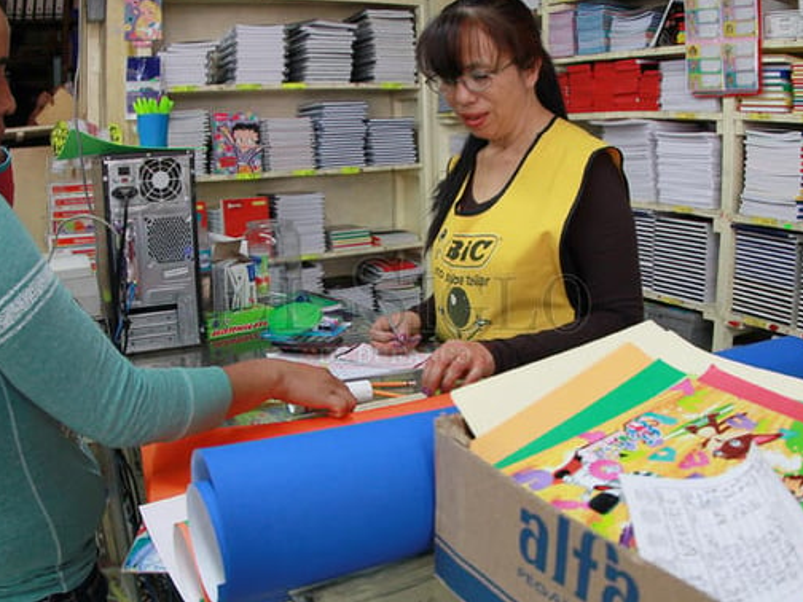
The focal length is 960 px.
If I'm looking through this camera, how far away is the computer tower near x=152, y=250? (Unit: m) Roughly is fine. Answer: 2.10 m.
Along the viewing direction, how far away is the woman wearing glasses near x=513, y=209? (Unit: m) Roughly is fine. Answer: 1.57 m.
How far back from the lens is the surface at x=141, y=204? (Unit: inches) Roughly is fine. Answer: 82 in.
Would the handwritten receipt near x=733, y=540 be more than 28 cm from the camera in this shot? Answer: Yep.
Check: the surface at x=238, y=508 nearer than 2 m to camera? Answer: Yep.
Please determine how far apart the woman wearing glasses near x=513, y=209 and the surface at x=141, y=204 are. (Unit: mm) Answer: 909 mm.
